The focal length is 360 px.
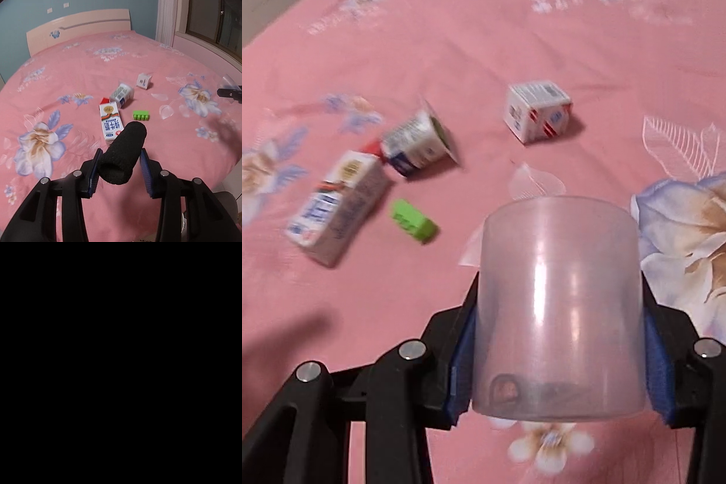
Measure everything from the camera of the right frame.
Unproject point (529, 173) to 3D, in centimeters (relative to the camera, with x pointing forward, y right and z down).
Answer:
(34.0, 4.4, -6.6)

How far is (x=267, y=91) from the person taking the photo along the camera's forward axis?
592 millimetres

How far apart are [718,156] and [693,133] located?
39 mm

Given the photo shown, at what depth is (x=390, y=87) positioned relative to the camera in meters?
0.475

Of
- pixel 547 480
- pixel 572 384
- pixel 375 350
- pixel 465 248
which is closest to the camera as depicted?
pixel 572 384

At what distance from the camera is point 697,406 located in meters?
0.058

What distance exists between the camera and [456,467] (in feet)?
0.653

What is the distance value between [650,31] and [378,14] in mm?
614

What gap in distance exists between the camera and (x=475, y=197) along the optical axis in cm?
34.1

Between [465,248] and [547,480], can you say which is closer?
[547,480]

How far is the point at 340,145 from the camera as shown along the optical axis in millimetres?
426

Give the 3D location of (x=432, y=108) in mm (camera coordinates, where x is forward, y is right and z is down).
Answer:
(430, -70, -165)

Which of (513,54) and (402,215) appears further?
(513,54)

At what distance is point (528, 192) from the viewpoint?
326mm

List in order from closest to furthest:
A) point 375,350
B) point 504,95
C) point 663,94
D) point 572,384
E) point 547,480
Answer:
point 572,384
point 547,480
point 375,350
point 663,94
point 504,95

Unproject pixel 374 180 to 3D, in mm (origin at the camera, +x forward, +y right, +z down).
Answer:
(359, -115, -60)

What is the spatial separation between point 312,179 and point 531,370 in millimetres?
410

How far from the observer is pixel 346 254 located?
33.6 centimetres

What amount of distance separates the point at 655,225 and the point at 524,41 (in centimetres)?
37.2

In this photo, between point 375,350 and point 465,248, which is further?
point 465,248

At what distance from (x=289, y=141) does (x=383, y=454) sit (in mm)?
522

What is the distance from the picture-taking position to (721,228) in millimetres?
255

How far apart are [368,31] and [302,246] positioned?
0.549 meters
